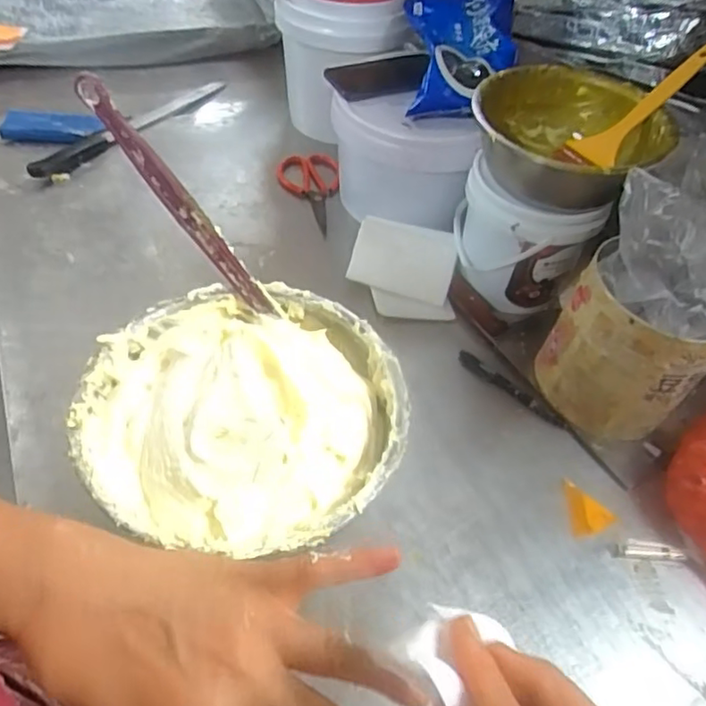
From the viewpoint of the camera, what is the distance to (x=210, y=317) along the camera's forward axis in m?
0.605

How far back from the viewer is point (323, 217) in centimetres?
86.9

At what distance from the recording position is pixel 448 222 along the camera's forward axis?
0.826 metres

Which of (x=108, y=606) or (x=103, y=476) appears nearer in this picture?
(x=108, y=606)

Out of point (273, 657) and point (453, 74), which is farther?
point (453, 74)

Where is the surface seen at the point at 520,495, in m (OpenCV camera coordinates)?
(0.167, 0.142, 0.605)

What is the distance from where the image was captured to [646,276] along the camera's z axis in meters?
0.498

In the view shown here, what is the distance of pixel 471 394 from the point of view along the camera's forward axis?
2.242 feet

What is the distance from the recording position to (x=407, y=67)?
33.14 inches

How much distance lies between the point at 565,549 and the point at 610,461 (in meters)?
0.116

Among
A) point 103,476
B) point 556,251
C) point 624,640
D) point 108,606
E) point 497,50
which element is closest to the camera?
point 108,606

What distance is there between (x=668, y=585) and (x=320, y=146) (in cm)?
78.5

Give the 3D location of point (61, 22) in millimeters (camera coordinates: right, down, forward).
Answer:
(-605, -684, 1259)

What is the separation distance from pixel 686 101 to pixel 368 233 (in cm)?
38.5

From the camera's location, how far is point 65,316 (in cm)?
72.1

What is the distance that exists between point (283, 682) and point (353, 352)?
35.9 cm

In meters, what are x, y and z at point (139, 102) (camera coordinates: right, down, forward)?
(-0.395, -0.464, 1.125)

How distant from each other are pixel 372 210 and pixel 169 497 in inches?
21.21

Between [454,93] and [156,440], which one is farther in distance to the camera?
[454,93]

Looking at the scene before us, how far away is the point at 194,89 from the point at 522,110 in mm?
671

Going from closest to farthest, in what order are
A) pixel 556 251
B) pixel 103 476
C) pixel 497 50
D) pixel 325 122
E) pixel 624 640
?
pixel 103 476 < pixel 624 640 < pixel 556 251 < pixel 497 50 < pixel 325 122

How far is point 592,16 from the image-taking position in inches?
30.59

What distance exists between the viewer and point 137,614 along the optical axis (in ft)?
0.832
